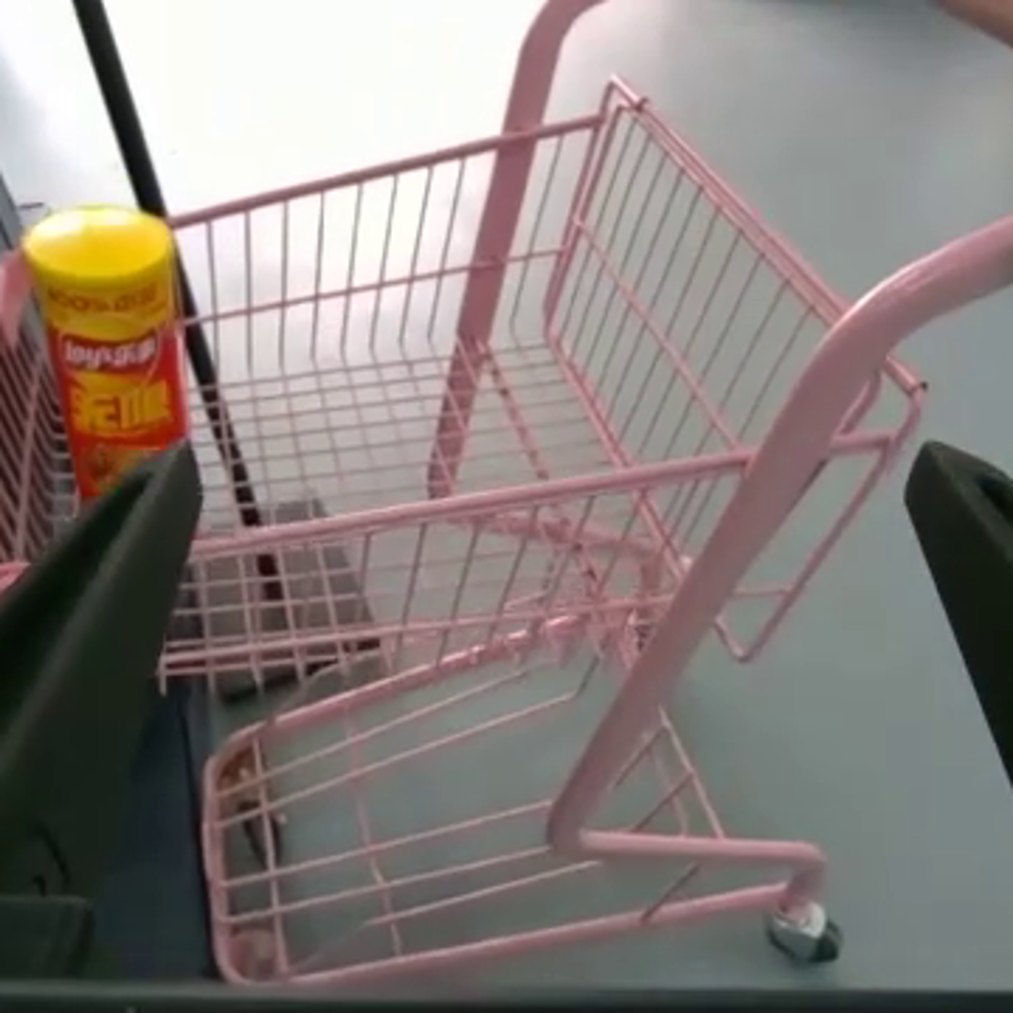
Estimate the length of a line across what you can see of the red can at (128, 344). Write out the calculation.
Actual size ≈ 6.4 cm
Edge pixels: (51, 362), (177, 333)
Size in the image = sqrt((177 - 51)^2 + (362 - 333)^2) = 129 px
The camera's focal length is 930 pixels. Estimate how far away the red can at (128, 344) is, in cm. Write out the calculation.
Distance from the camera = focal length * actual size / size in the image = 930 * 6.4 / 129 = 46.1 cm
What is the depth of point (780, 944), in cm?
99.7
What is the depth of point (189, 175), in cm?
216.0
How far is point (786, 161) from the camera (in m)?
2.332
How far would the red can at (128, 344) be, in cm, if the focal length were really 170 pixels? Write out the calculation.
Distance from the camera = focal length * actual size / size in the image = 170 * 6.4 / 129 = 8.4 cm
